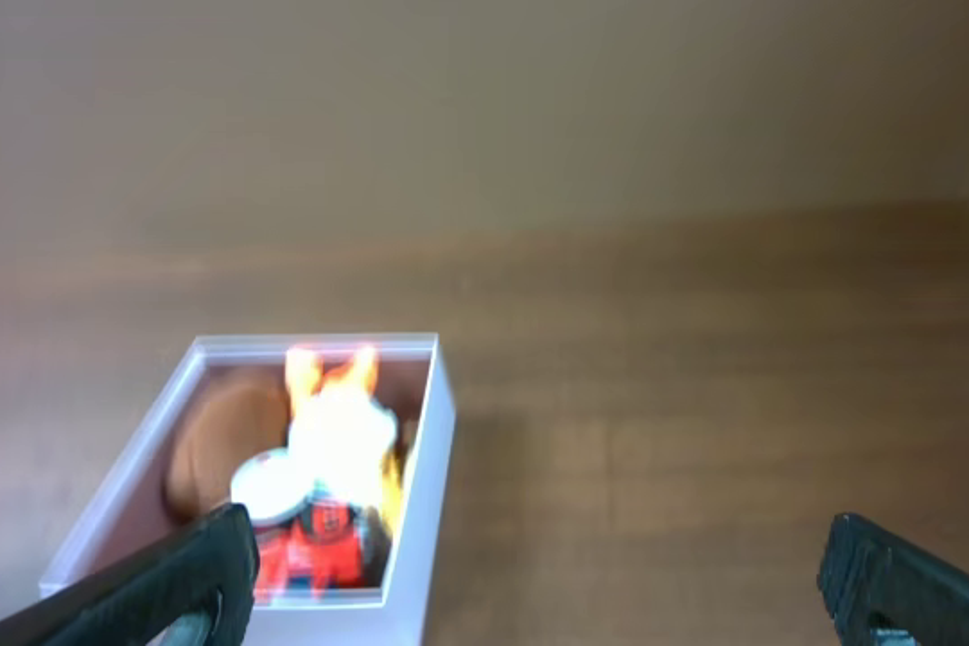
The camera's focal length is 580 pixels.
### Left or right: where is the brown plush relative to the jaws?
left

### how far do the fingers have to go forward to get to the brown plush
[mm]
~267mm

